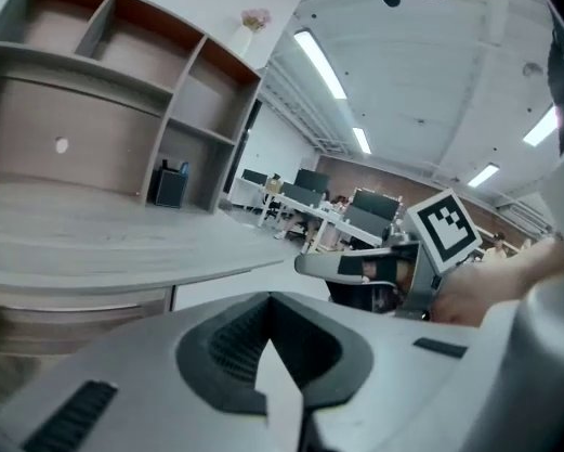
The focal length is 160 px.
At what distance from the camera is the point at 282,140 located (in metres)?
3.88

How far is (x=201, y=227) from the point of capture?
41.6 cm

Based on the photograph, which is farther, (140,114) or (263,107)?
(263,107)

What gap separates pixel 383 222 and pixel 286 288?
1366 millimetres

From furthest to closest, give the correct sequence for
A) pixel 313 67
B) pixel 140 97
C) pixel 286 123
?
pixel 286 123 → pixel 313 67 → pixel 140 97

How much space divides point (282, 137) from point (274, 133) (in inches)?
10.26

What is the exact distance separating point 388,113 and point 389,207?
1.75 metres

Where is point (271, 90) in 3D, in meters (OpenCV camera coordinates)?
(-0.181, -2.794, 2.757)

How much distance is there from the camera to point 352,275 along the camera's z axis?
0.488 feet

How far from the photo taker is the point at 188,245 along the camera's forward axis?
30.4 cm

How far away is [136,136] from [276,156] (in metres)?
3.96

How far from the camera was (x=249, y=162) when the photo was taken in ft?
11.60

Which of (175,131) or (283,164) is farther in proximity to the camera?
(283,164)

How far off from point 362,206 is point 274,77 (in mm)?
2636

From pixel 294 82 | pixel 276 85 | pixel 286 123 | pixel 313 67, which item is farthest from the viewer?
pixel 286 123

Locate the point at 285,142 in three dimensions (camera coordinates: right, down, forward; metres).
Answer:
(0.108, -2.184, 3.985)

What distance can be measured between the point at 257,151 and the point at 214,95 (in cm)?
335.9

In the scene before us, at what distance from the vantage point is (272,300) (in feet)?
0.34

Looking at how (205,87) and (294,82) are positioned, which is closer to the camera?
(205,87)

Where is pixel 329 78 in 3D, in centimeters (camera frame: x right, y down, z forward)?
(60.5, -174.4, 150.7)

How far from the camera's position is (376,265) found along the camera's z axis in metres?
0.14

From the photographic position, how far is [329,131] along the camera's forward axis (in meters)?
3.64

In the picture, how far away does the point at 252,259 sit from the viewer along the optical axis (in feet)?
1.20
